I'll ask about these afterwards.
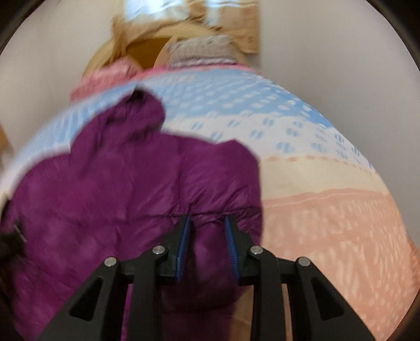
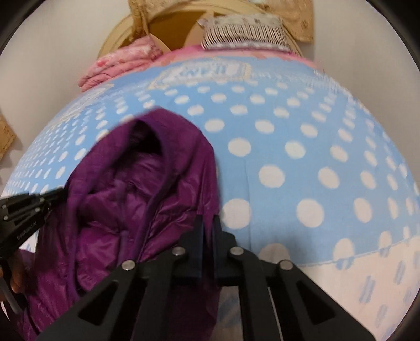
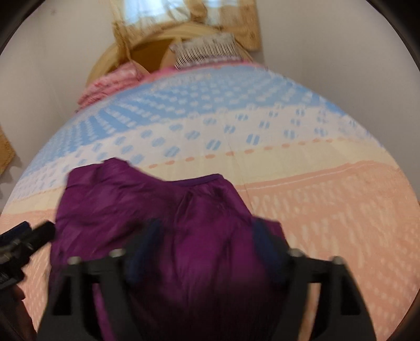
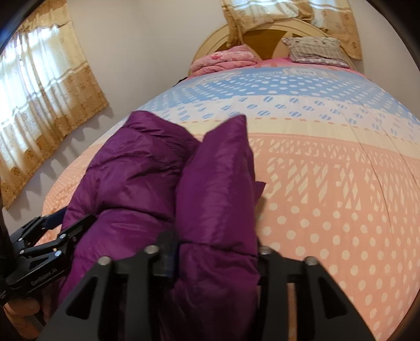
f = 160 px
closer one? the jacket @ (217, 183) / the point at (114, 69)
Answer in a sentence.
From the camera's viewpoint, the closer of the jacket @ (217, 183) and the point at (114, 69) is the jacket @ (217, 183).
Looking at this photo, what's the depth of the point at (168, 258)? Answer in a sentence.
Relative to the camera, the point at (168, 258) sits at a depth of 0.069 m.
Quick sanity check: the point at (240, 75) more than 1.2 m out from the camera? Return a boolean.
False
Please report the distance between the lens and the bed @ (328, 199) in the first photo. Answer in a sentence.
The depth of the bed @ (328, 199) in the first photo is 0.148 m.
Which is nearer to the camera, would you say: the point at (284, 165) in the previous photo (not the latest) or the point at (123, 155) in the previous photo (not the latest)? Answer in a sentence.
Measured from the camera, the closer of the point at (284, 165) in the previous photo (not the latest) and the point at (123, 155) in the previous photo (not the latest) is the point at (284, 165) in the previous photo (not the latest).
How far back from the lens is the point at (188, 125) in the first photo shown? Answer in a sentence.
The distance from the camera to the point at (188, 125) in the first photo shown is 0.289 m.
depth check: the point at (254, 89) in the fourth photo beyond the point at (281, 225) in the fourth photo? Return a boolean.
True
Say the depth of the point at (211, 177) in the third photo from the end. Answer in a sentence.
Along the camera's viewing axis, the point at (211, 177) in the third photo from the end is 0.138 m out.
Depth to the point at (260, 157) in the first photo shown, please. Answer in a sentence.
The estimated depth of the point at (260, 157) in the first photo shown from the camera is 0.207 m.
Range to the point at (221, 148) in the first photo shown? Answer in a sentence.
From where the picture was taken, the point at (221, 148) in the first photo shown is about 0.190 m away.
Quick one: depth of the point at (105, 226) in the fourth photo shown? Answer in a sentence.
The distance from the camera to the point at (105, 226) in the fourth photo shown comes out to 0.098 m.
